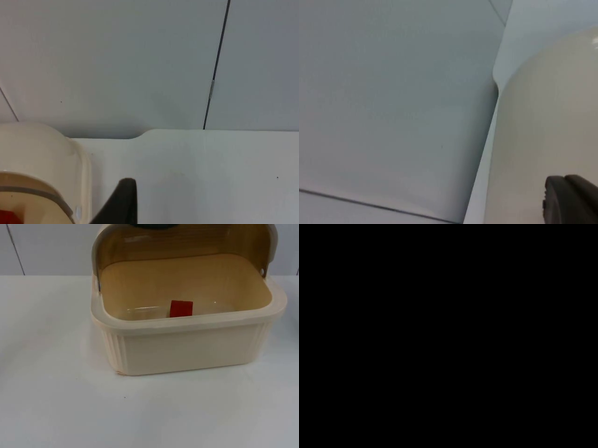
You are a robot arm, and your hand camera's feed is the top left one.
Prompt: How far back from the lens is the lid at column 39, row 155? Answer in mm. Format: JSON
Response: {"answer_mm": 319}

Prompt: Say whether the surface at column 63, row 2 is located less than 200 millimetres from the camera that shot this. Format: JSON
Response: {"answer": false}

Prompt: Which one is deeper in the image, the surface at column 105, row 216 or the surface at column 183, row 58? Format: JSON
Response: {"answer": "surface at column 183, row 58"}

